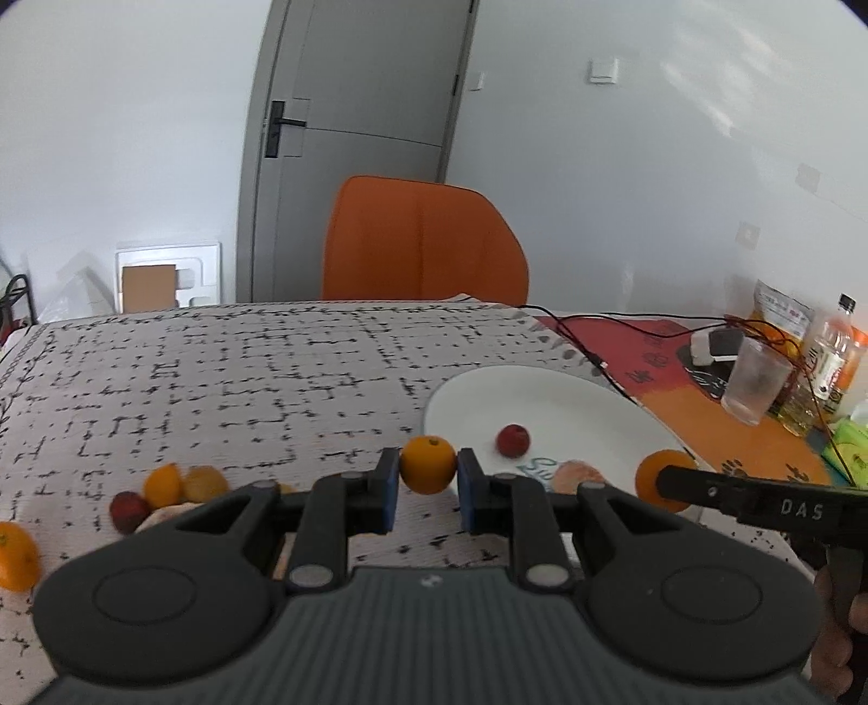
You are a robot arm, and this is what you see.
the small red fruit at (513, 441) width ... 2.5 cm
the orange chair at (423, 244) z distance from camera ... 82.6 cm
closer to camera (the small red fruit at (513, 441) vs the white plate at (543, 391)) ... the small red fruit
